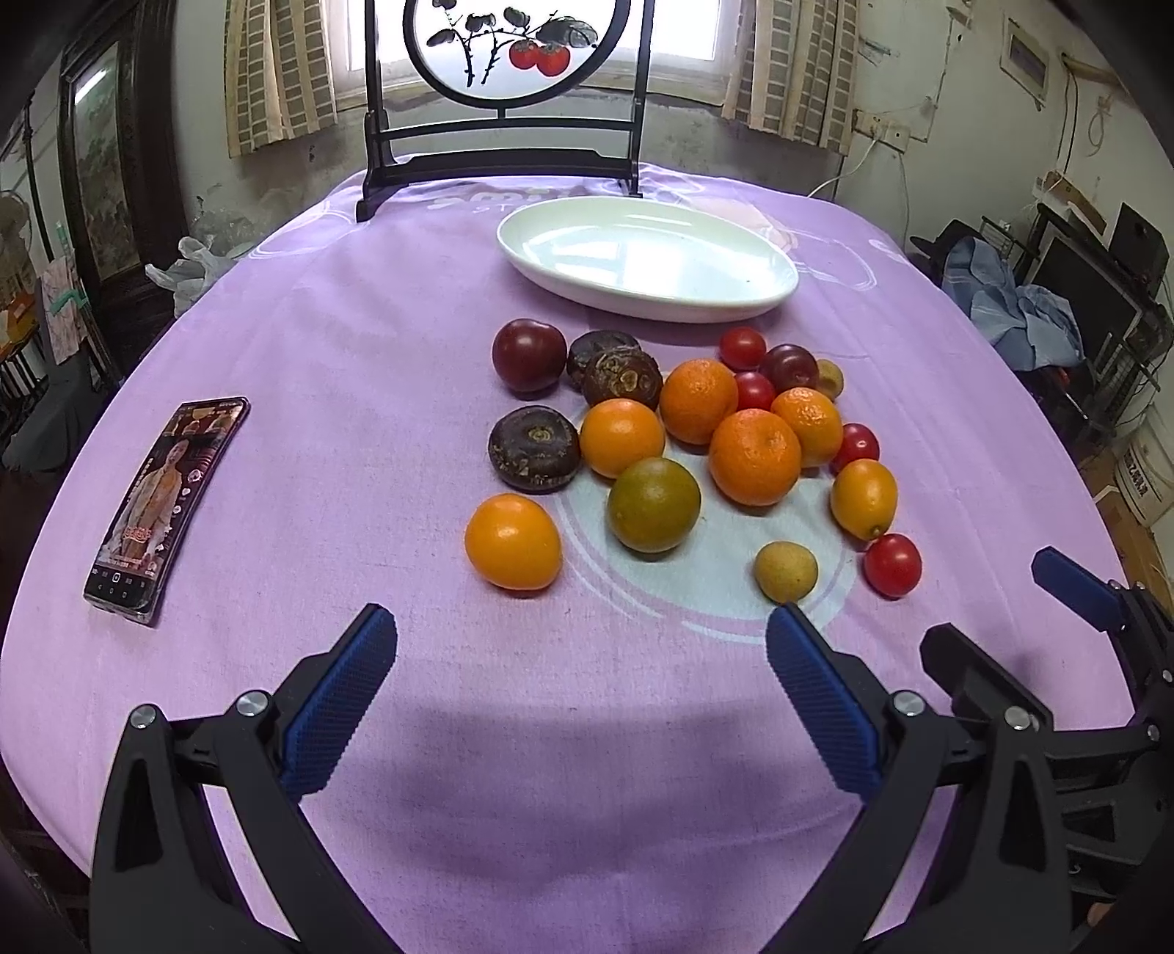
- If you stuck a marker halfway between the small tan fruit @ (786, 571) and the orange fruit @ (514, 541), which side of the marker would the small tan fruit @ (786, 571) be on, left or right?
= right
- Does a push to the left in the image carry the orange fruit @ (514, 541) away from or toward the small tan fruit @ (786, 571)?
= away from
